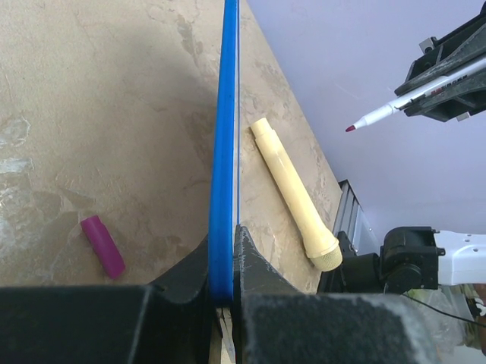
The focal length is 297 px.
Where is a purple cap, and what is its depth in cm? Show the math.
Pixel: (103, 246)
Opposite edges: (88, 217), (120, 275)
Apparent size = √((120 - 88)² + (275 - 217)²) = 66 px
True size ≈ 4.2 cm
Distance from the camera = focal length × true size / apparent size = 297 × 4.2 / 66 = 18.9 cm
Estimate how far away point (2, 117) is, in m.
0.17
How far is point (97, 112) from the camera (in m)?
0.23
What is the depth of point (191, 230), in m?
0.26
